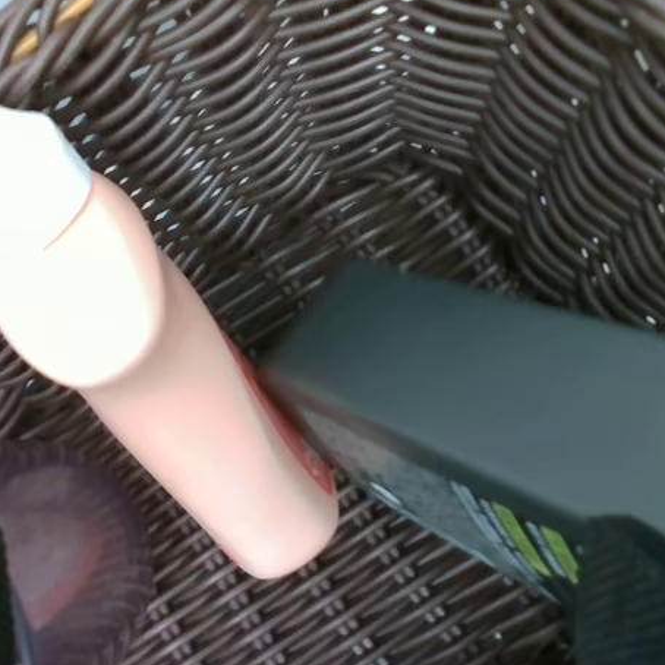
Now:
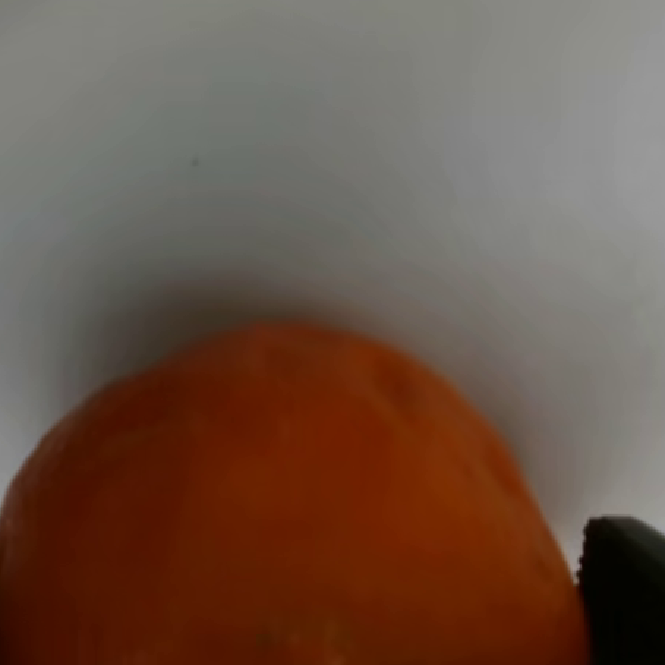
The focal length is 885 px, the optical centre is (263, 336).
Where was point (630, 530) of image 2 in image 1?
on the gripper
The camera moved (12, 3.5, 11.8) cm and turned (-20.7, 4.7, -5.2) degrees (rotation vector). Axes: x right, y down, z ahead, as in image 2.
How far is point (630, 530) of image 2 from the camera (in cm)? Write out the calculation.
Match in image 1: it moves with the camera, so can't triangulate
Depth ≈ 11.2 cm
